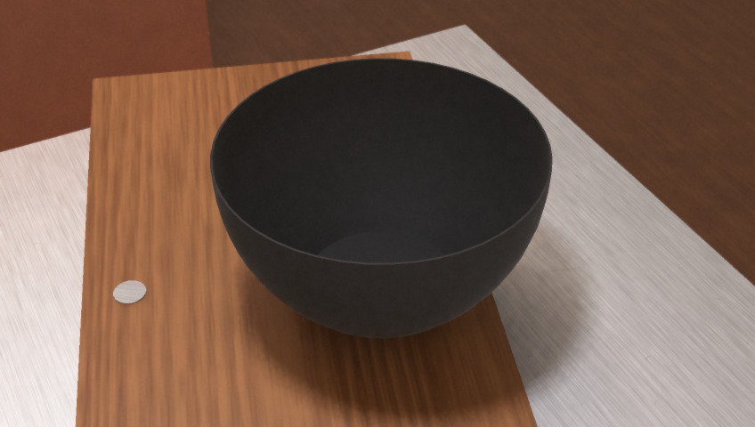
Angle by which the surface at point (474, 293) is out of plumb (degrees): 17°
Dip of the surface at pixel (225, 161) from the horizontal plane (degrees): 82°
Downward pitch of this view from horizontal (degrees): 40°
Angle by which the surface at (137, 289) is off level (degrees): 0°
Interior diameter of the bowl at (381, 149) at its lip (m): 0.23 meters
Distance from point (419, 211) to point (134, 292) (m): 0.23 meters
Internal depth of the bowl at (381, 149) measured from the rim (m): 0.12 meters
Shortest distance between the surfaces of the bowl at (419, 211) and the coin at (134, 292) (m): 0.09 meters
